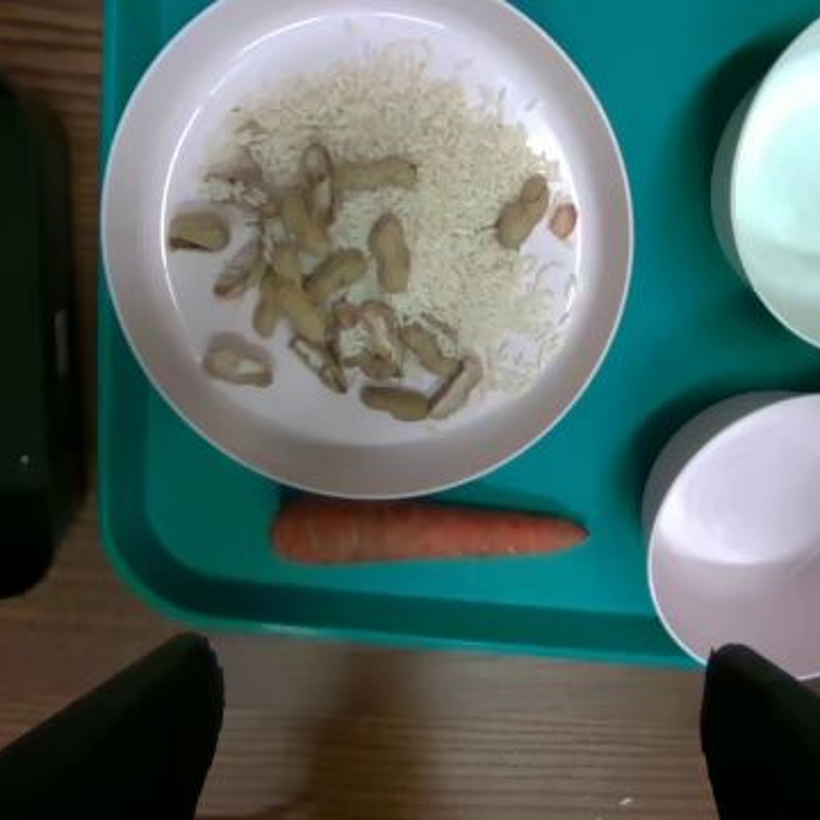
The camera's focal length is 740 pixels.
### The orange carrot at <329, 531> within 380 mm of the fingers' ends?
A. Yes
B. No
A

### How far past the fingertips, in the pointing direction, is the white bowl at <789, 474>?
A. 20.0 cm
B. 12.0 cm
A

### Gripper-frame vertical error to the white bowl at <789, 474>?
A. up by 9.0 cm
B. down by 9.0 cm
B

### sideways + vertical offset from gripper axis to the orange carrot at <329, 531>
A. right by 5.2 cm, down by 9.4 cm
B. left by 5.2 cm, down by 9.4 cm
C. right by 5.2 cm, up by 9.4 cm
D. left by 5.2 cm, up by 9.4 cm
B

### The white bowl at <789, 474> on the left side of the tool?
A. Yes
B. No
B

